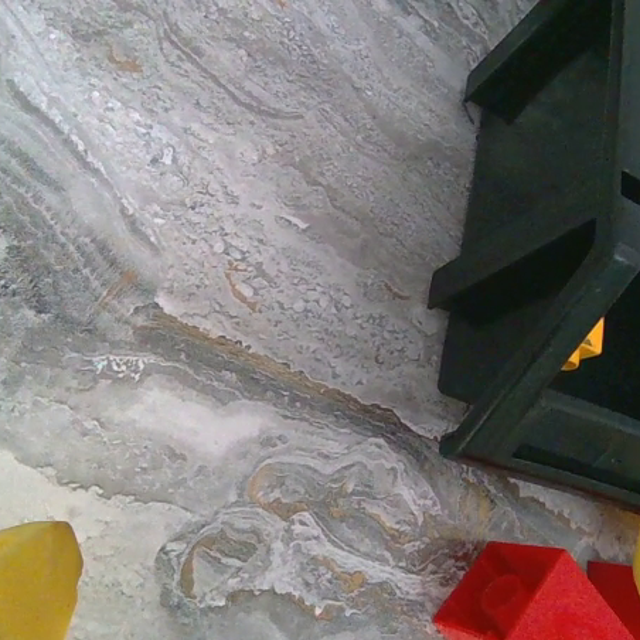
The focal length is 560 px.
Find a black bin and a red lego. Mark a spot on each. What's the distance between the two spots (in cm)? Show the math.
Black bin: at (632, 187), depth ~ 12.0 cm
Red lego: at (526, 616), depth ~ 13.8 cm
Offset across the image ~ 10.4 cm
Depth offset = 13.8 - 12.0 = 1.8 cm
Distance = sqrt(offset across the image**2 + depth offset**2) = sqrt(10.4**2 + 1.8**2) = 10.6 cm
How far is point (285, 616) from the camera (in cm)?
14.4
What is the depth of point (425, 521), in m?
0.17
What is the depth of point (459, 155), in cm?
21.2
